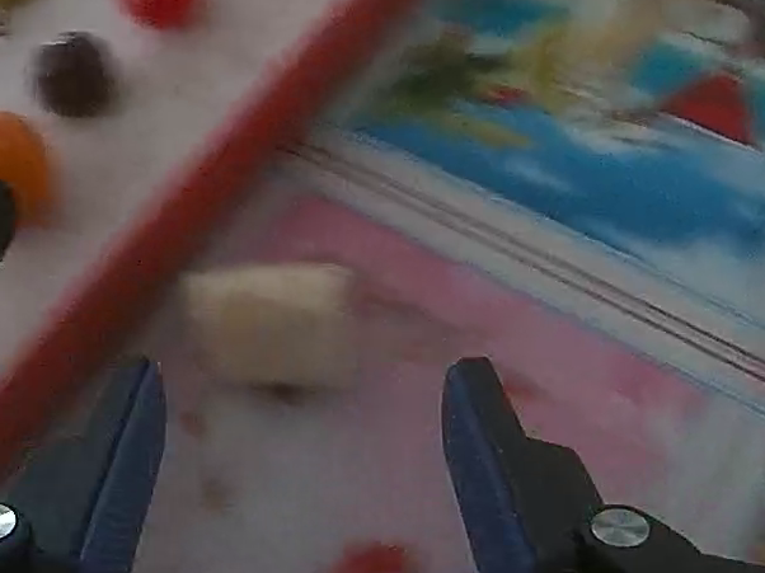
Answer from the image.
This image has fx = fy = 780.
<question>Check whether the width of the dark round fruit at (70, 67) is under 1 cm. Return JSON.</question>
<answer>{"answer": false}</answer>
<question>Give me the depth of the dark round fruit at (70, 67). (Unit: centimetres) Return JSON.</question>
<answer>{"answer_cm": 23.6}</answer>
